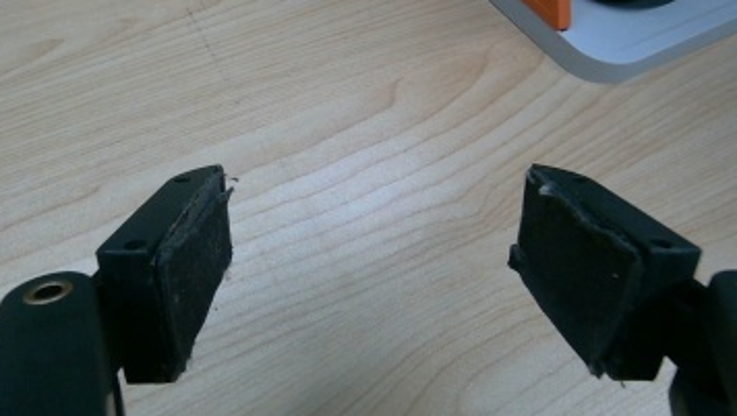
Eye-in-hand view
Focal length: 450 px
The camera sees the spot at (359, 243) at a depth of 16.6 centimetres.
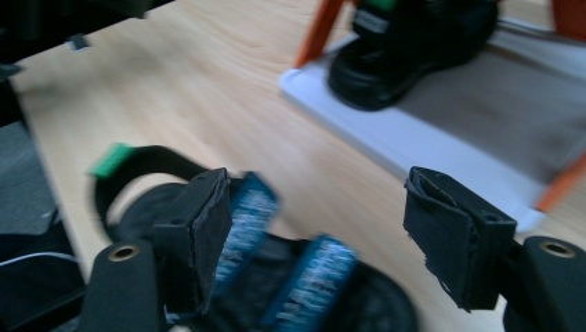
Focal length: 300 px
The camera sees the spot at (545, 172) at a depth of 20.8 centimetres.
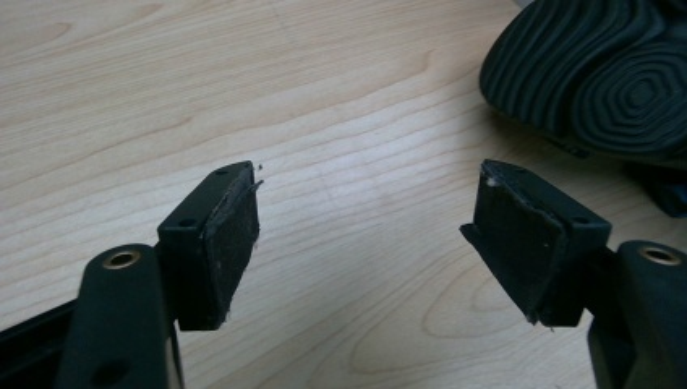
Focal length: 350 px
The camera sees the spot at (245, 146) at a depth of 16.5 centimetres.
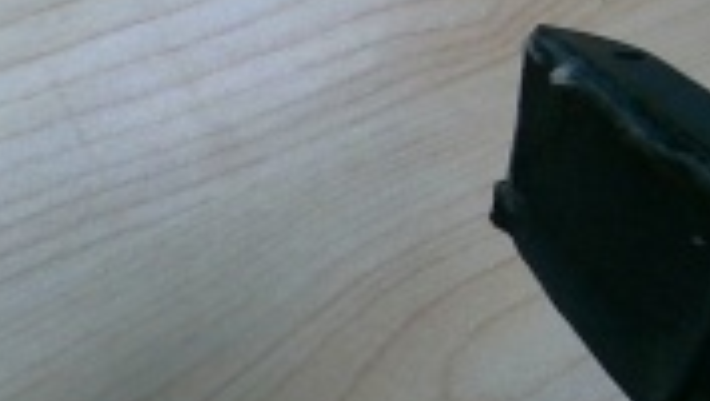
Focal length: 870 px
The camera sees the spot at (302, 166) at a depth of 15.3 centimetres.
